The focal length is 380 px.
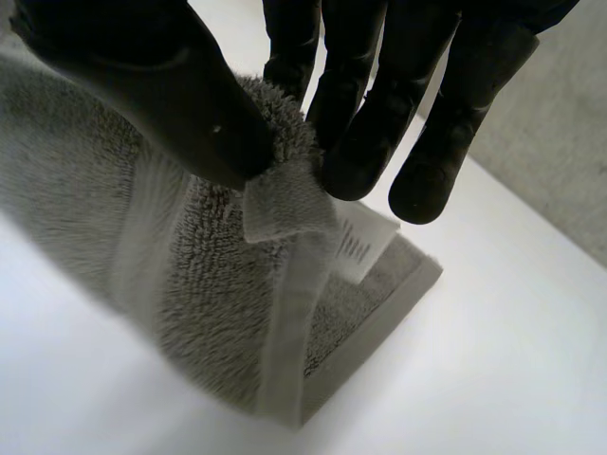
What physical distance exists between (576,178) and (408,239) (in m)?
0.337

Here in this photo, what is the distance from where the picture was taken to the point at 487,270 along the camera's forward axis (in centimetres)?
43.6

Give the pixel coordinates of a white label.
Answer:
(358, 243)

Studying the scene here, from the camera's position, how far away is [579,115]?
1.768 ft

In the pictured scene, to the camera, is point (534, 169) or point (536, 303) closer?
point (536, 303)

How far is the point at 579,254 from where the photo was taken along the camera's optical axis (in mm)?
558

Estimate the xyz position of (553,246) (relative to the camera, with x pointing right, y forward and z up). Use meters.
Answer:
(0.372, 0.545, -0.033)

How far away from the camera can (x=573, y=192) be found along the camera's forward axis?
0.568 meters

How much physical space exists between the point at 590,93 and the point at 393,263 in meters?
0.410

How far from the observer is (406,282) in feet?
1.241

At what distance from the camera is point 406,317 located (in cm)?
34.8

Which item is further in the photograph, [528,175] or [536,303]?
[528,175]

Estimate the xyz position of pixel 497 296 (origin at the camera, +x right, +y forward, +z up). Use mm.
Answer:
(217, 408, -79)

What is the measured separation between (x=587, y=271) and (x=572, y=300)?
0.360ft

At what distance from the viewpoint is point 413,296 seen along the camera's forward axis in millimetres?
369

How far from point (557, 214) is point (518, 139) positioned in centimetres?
13.4

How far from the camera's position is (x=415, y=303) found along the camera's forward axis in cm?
36.3
